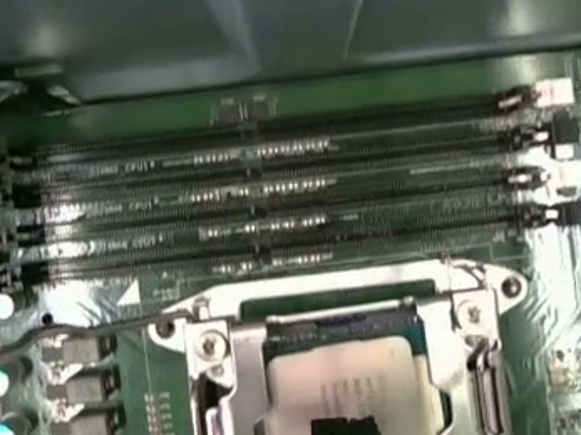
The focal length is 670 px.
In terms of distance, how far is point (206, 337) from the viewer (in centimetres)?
17.6

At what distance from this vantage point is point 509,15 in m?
0.146

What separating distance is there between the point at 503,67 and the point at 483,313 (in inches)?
2.62

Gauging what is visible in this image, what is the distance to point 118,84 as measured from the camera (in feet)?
0.575

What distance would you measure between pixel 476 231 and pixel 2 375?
0.130 m

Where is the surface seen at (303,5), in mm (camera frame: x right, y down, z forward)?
(3, -40, 122)

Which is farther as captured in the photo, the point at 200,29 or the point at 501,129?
the point at 501,129

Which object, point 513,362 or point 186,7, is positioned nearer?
point 186,7

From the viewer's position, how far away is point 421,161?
178mm

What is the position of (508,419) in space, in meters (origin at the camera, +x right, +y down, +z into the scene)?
(0.058, 0.053, 0.176)

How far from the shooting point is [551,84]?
6.40 inches

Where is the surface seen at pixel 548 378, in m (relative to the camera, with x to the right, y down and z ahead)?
(0.070, 0.044, 0.181)

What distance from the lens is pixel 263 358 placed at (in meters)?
0.174

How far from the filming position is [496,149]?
0.578 feet

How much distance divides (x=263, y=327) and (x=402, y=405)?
0.041 meters

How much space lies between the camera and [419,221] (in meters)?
0.179

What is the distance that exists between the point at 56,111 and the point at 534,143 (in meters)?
0.127

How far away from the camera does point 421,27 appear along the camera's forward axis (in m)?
0.148

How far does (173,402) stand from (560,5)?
13.9 cm

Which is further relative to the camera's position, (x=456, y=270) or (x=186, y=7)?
(x=456, y=270)

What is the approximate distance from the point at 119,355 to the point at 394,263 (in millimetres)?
78
